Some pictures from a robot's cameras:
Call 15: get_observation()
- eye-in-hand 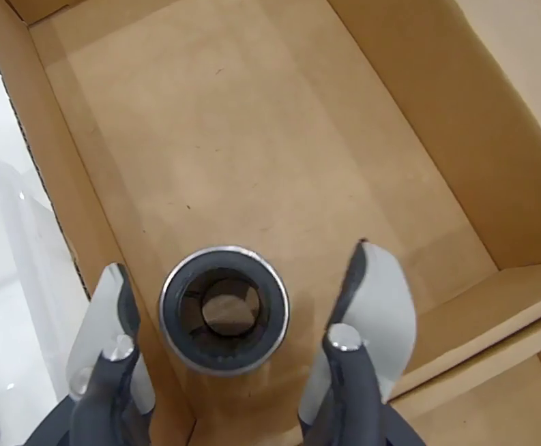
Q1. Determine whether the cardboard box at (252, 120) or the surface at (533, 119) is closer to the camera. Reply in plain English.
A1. the surface at (533, 119)

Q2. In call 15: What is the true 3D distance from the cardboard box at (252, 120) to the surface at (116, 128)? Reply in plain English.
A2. Around 8.9 centimetres.

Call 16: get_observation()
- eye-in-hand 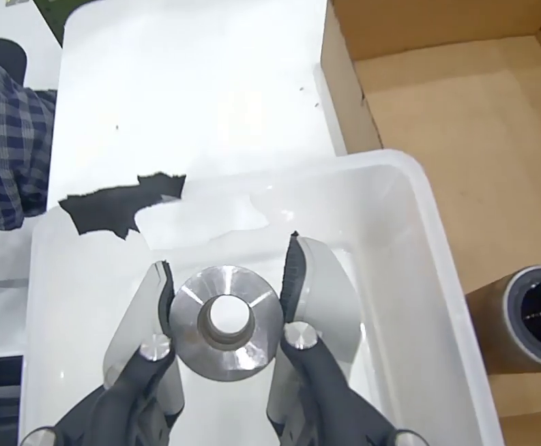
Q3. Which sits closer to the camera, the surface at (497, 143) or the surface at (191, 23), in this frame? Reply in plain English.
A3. The closer one is the surface at (497, 143).

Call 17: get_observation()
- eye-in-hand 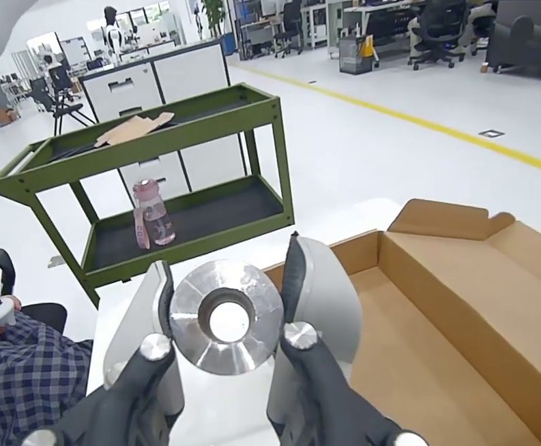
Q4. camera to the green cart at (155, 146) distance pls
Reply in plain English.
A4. 77.9 centimetres, roughly.

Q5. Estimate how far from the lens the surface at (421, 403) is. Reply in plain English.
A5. Close to 33.2 centimetres.

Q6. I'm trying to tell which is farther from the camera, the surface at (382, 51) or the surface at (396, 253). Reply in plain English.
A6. The surface at (382, 51) is deeper.

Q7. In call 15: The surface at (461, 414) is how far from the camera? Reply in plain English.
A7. About 18.0 centimetres.

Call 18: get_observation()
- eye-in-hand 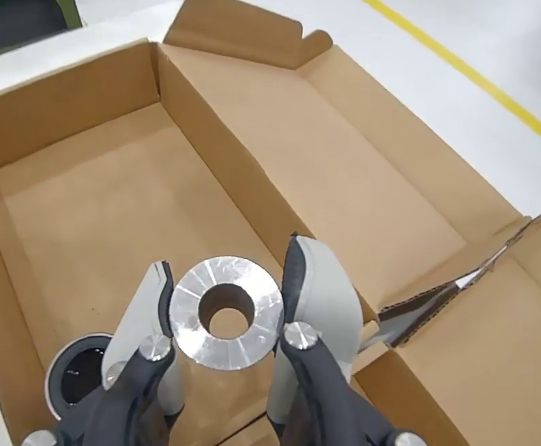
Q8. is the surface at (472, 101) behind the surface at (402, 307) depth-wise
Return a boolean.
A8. true

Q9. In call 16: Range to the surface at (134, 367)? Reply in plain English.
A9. I'd say 7.6 centimetres.

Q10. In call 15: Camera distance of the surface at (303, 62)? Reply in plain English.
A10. It's about 23.4 centimetres away.

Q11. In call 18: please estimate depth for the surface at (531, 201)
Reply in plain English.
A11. Close to 125.6 centimetres.

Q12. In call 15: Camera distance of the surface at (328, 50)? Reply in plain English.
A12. Roughly 23.7 centimetres.

